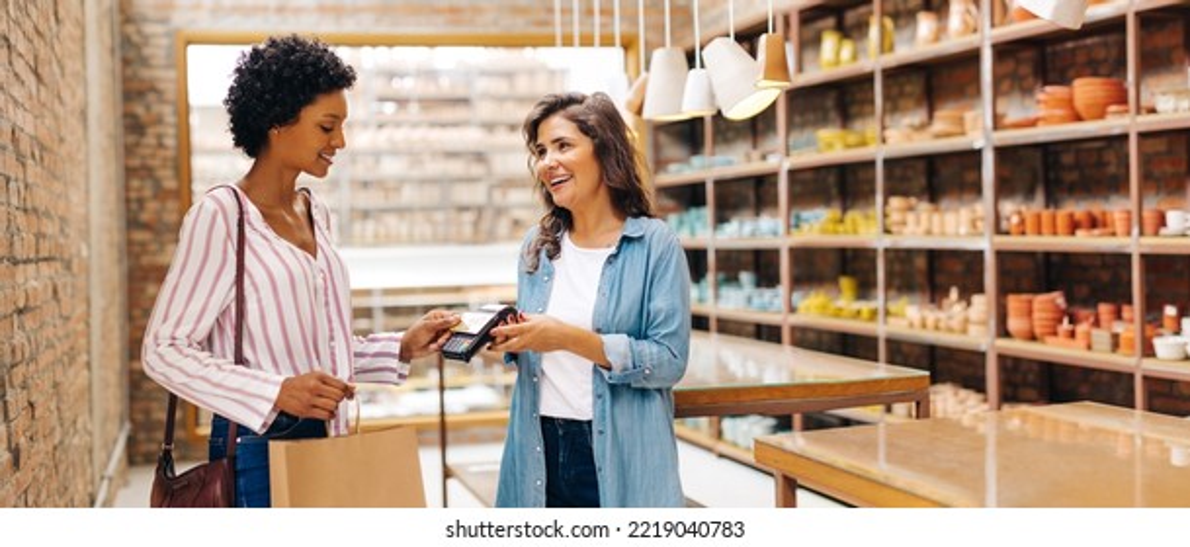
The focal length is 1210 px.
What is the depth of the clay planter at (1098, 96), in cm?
488.3
